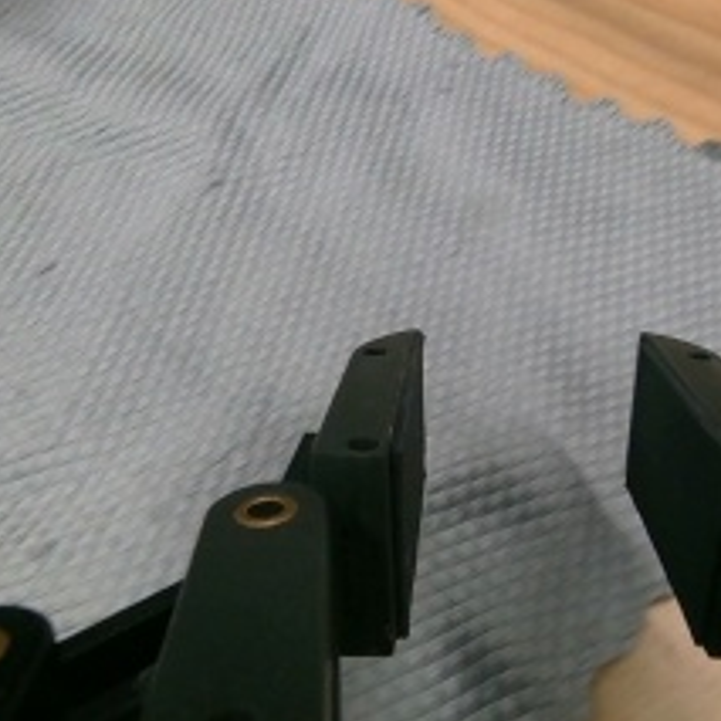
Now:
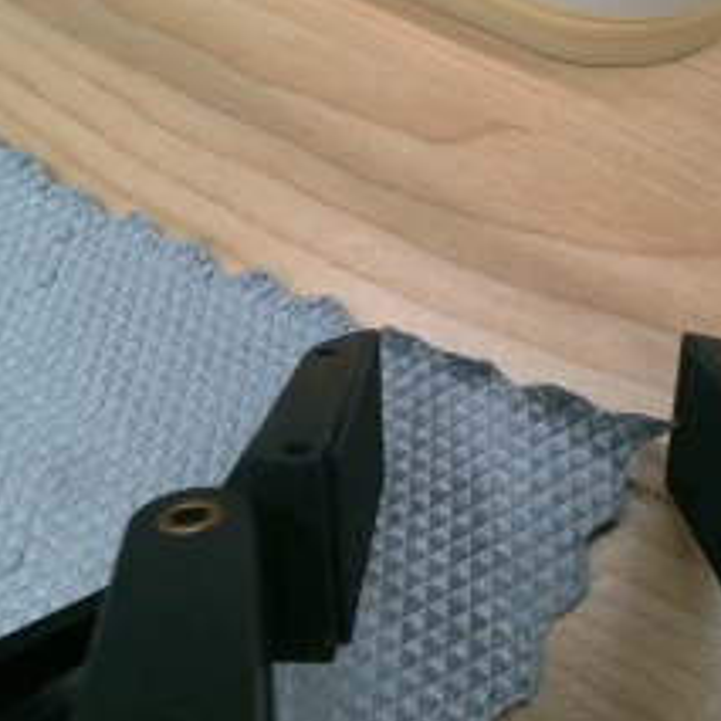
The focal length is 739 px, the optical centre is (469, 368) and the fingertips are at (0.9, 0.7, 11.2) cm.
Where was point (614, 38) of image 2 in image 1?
out of view
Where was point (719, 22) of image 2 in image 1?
out of view
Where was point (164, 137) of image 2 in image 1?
[513, 11]
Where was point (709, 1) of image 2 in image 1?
out of view
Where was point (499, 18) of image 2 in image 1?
out of view
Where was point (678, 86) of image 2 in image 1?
out of view
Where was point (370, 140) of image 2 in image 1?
[671, 30]
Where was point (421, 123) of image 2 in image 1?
[708, 23]
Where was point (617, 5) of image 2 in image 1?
out of view
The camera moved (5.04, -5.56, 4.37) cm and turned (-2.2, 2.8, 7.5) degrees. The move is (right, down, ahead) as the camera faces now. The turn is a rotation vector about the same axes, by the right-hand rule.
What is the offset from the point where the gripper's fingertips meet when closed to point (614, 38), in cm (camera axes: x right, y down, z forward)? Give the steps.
Match in image 1: out of view, so can't triangulate
Depth by eye ≈ 14.8 cm
Right of the camera = (x - centre x) * depth / focal length = (614 - 469) * 14.8 / 739 = 2.9 cm
Down from the camera = (y - centre y) * depth / focal length = (38 - 368) * 14.8 / 739 = -6.6 cm
Offset = (right, down, depth) - fingertips = (2.9, -6.6, 14.8) - (0.9, 0.7, 11.2) = (2.0, -7.3, 3.6) cm
If I closed now, would that point be between the fingertips? no
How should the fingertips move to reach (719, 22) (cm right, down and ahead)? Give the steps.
Match in image 1: out of view, so can't triangulate
Depth by eye ≈ 15.3 cm
Right of the camera = (x - centre x) * depth / focal length = (719 - 469) * 15.3 / 739 = 5.2 cm
Down from the camera = (y - centre y) * depth / focal length = (22 - 368) * 15.3 / 739 = -7.2 cm
Offset = (right, down, depth) - fingertips = (5.2, -7.2, 15.3) - (0.9, 0.7, 11.2) = (4.3, -7.9, 4.1) cm
If I closed now, would that point be between the fingertips? no
